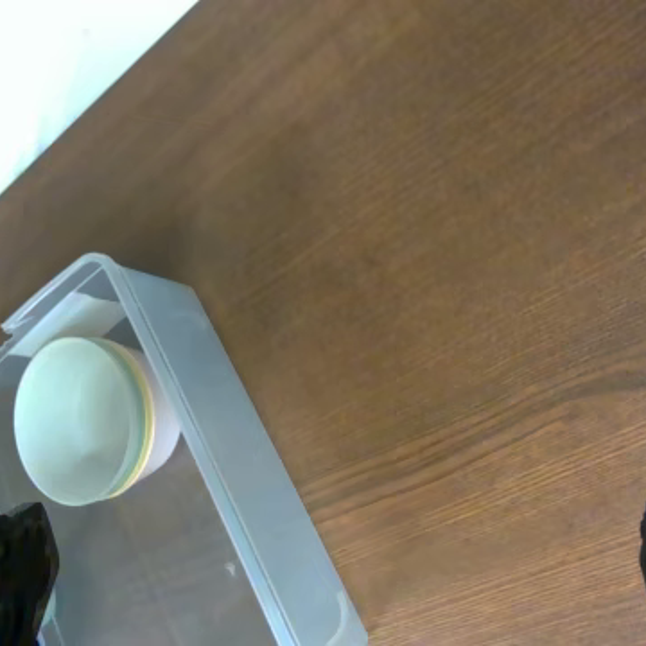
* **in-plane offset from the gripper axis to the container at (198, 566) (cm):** 10.7 to the left, 28.8 down
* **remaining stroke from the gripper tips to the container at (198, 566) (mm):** 258
